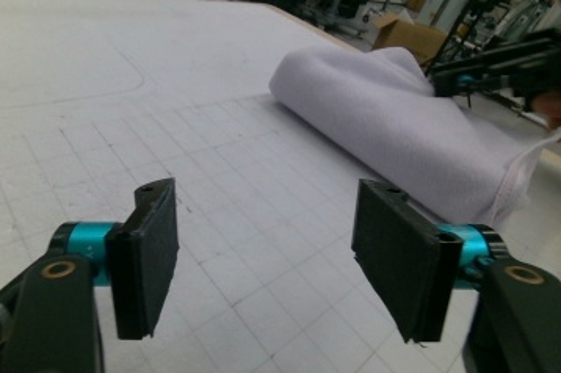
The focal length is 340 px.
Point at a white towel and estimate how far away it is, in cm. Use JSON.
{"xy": [461, 162], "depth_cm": 20.3}
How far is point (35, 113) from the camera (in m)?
0.207
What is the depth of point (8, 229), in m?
0.144
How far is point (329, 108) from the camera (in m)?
0.251
